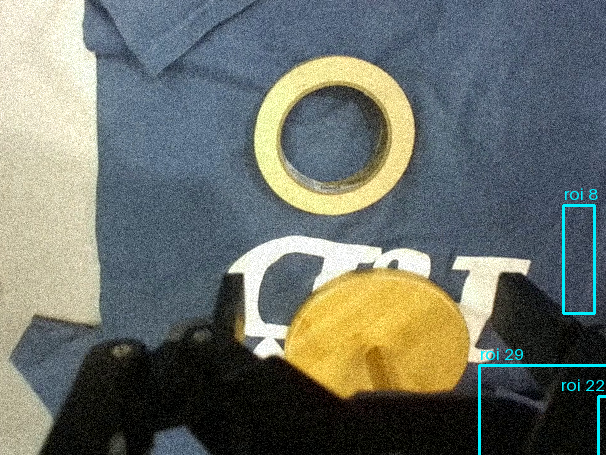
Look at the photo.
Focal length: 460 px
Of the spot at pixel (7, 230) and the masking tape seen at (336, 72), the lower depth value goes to the masking tape seen at (336, 72).
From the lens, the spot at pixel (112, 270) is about 40.4 cm away.
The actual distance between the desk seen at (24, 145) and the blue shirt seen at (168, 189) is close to 11.9 cm.
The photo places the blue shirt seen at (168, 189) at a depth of 37.8 cm.
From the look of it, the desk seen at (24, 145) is 36.0 cm from the camera.
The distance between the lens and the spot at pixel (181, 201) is 38.3 cm.
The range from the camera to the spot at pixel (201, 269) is 41.0 cm.
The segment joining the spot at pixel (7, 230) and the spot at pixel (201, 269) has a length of 17.1 cm.
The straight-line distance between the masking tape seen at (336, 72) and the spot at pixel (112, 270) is 25.4 cm.
